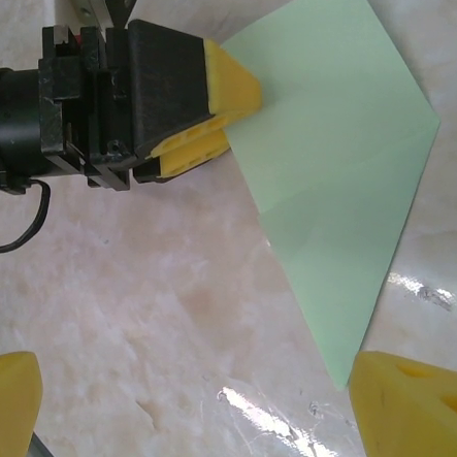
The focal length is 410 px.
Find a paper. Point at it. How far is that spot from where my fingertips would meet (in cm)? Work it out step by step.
Where the fingertips would meet: at (197, 371), depth ≈ 9.3 cm
Paper: at (332, 156), depth ≈ 22.1 cm
Forward = object depth − fingertip depth = 22.1 − 9.3 = 12.8 cm
Right of the fingertips ≈ 7.5 cm
Down from the fingertips ≈ -6.9 cm
Straight-line distance = √(forward² + right² + down²) = √(12.8² + 7.5² + (-6.9)²) = 16.4 cm
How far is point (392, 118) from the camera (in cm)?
20.5
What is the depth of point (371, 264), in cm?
19.7
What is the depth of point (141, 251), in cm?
29.7
